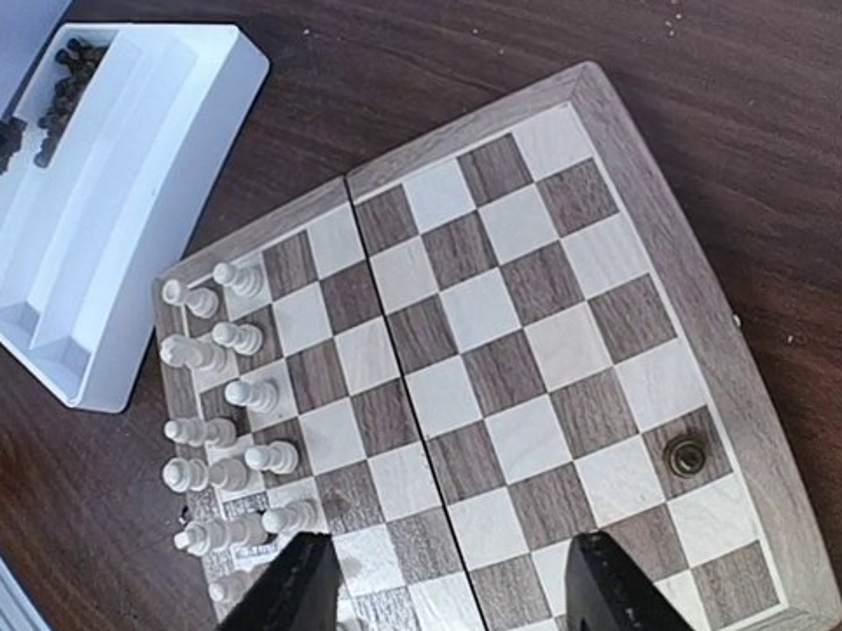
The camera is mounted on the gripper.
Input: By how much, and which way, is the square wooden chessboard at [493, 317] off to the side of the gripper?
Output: right 2.0 cm
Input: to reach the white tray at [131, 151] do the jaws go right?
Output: nope
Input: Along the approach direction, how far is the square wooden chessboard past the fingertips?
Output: 16.3 cm
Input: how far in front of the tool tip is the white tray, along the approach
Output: 32.5 cm
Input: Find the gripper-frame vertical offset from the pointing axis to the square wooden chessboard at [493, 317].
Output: down 4.5 cm
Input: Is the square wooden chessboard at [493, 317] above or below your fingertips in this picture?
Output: above
